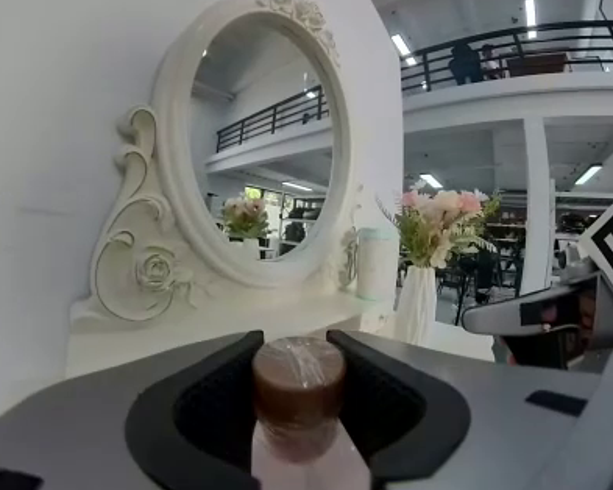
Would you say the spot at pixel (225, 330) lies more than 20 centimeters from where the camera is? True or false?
true
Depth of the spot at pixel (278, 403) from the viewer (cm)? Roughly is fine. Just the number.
8
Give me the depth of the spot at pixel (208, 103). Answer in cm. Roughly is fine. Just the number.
35
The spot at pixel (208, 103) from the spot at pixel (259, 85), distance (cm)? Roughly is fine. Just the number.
15
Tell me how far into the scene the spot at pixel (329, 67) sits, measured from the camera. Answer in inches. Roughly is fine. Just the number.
21
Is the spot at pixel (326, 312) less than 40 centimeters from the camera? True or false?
false
